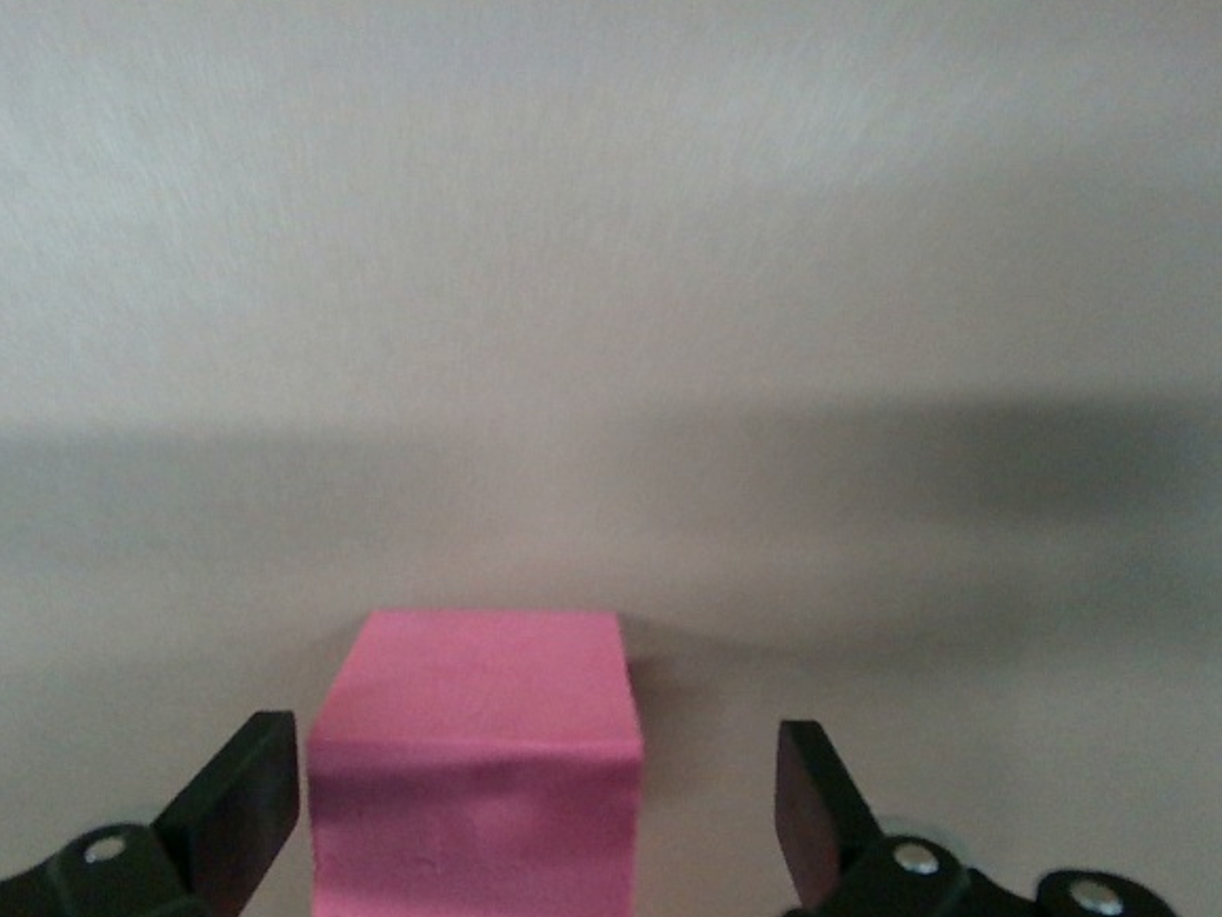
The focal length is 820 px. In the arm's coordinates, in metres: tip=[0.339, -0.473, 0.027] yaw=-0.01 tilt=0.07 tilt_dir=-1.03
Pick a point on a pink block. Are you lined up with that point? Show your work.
Pink block: pixel (475, 783)
Where the gripper would land: (539, 760)
Gap right in the picture ≈ -0.010 m
Gap up in the picture ≈ 0.010 m (measured in the arm's xy plane; from this camera angle, the point appears below the landing spot)
Picture right, in the arm's axes = (cos(yaw), sin(yaw)) = (cos(-0.01), sin(-0.01)) = (1.000, -0.010)
Picture up, in the arm's axes = (-sin(yaw), cos(yaw)) = (0.010, 1.000)
Move = gap right * picture right + gap up * picture up = -0.010 * (1.000, -0.010) + 0.010 * (0.010, 1.000) = (-0.010, 0.010) m
Goal = tip + move = (0.339, -0.473) + (-0.010, 0.010) = (0.329, -0.463) m
Length of the move = sqrt((-0.010)^2 + 0.010^2) = 0.014 m
Lined up (within 0.02 m)? 0.014 < 0.02, so yes
